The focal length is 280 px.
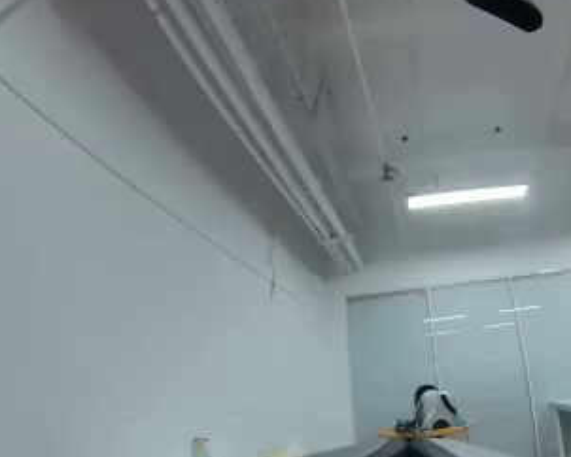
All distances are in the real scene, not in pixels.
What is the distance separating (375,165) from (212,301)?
7.771 ft

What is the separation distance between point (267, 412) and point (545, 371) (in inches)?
124.17

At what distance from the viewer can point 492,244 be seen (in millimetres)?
3159

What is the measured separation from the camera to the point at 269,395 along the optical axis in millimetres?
2140

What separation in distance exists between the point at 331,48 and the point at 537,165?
267.6 cm

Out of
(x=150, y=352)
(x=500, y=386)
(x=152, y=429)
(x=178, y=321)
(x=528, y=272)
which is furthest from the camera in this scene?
(x=528, y=272)

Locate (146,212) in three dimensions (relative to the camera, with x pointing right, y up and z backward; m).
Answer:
(-0.757, 0.105, -1.658)

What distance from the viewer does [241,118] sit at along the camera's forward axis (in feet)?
6.455

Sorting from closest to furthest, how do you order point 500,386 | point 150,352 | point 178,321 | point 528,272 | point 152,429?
point 152,429, point 150,352, point 178,321, point 500,386, point 528,272

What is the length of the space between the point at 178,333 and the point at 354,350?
244.5 cm

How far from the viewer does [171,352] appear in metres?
1.526

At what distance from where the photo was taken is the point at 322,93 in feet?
9.367

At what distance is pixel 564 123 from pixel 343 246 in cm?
312.0

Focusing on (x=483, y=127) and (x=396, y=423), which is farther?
(x=483, y=127)

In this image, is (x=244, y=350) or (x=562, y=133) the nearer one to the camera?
(x=244, y=350)

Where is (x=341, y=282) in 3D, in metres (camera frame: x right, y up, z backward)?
(0.740, -0.731, -3.890)

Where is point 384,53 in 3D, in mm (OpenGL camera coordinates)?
(766, 1647, -2456)

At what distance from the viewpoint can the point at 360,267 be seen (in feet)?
12.189

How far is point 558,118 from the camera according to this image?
228.1 centimetres

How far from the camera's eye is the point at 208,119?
238.0 cm

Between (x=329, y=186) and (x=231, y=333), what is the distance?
2.111m

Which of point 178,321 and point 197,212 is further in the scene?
point 197,212

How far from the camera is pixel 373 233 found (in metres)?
4.043
